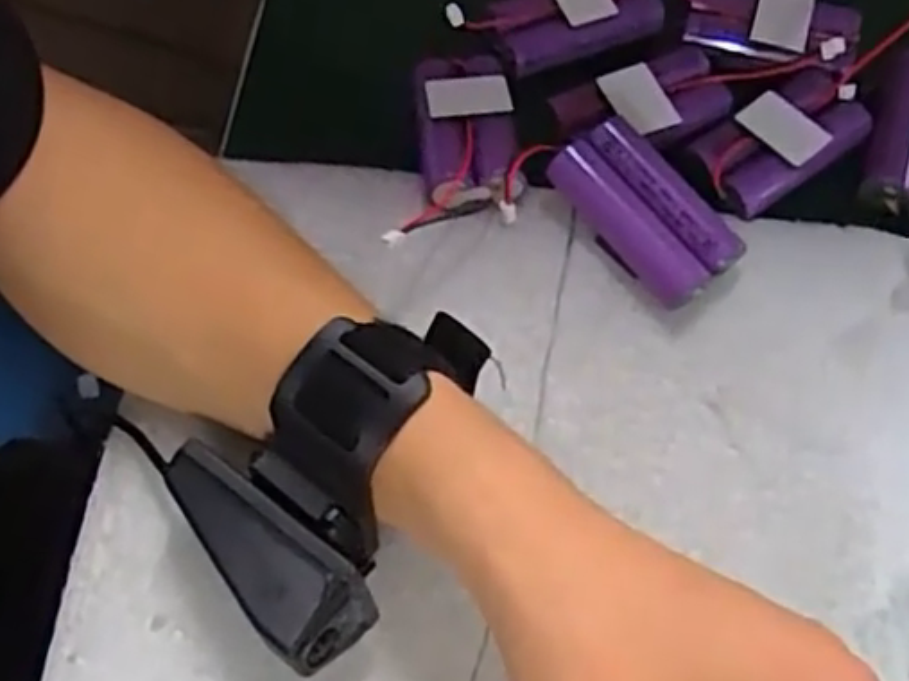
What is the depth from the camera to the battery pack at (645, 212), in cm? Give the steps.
Edge pixels: (568, 142), (707, 284)
True span parallel to the image plane ≈ 6.9 cm
Span in the image = √((707 - 568)² + (284 - 142)²) = 199 px
Focal length ≈ 1050 px
Distance = focal length × true span / span in the image = 1050 × 6.9 / 199 = 36.4 cm
